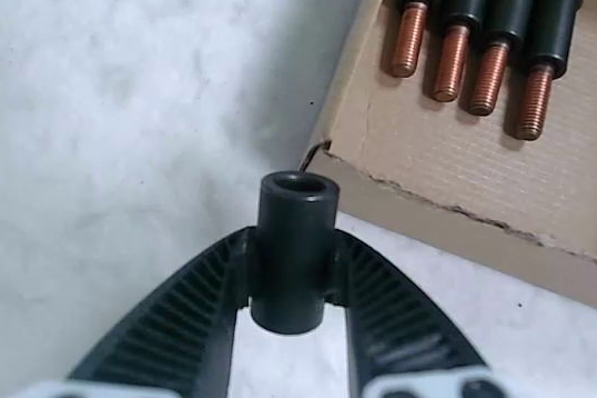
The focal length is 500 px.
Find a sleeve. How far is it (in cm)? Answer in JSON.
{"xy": [295, 222], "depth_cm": 11.8}
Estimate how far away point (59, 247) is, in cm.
16.2
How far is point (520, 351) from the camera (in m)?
0.17
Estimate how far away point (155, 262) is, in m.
0.17
